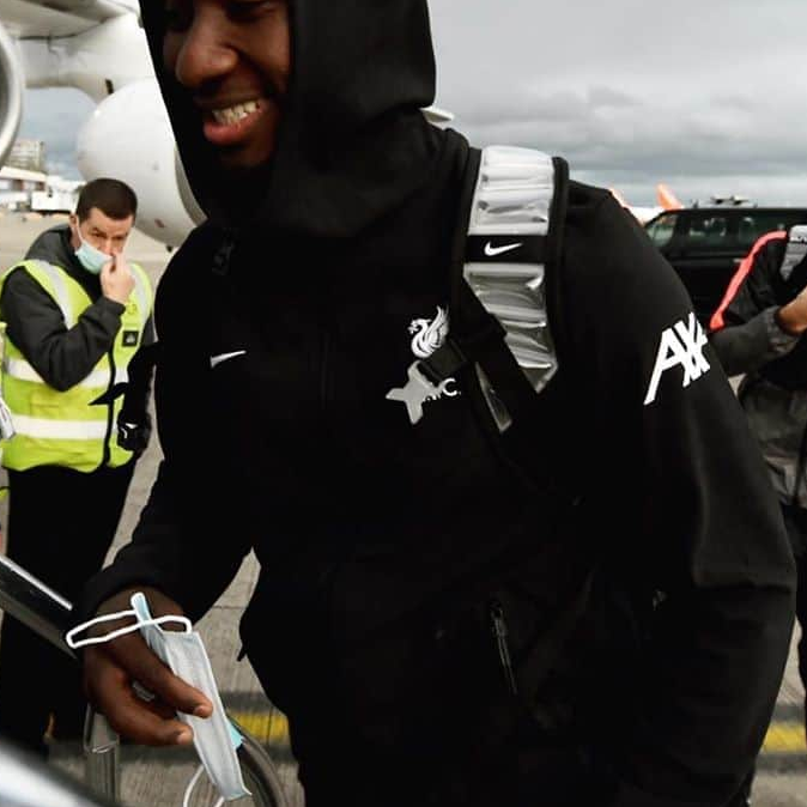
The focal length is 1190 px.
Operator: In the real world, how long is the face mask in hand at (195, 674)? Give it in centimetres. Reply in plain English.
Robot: Tip to tip, the face mask in hand at (195, 674) measures about 17.4cm.
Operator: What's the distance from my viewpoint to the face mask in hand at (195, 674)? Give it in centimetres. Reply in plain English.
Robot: The face mask in hand at (195, 674) has a depth from the camera of 91.2cm.
